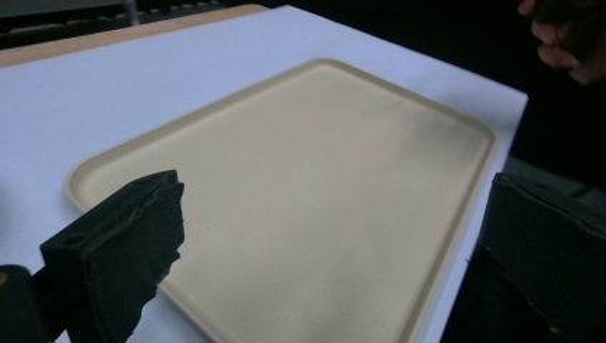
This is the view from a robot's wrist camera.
which one is more distant pixel (365, 149) or pixel (17, 26)
Options: pixel (365, 149) | pixel (17, 26)
pixel (17, 26)
Let me know how far beyond pixel (145, 156) pixel (449, 127) sits along the viewing direction.
Options: 12 cm | 20 cm | 7 cm | 36 cm
12 cm
Tell me the distance from the viewpoint to pixel (183, 15).
Options: 358 cm | 225 cm
225 cm
Which is closest to the camera between pixel (207, 252) and pixel (133, 297)?
Options: pixel (133, 297) | pixel (207, 252)
pixel (133, 297)
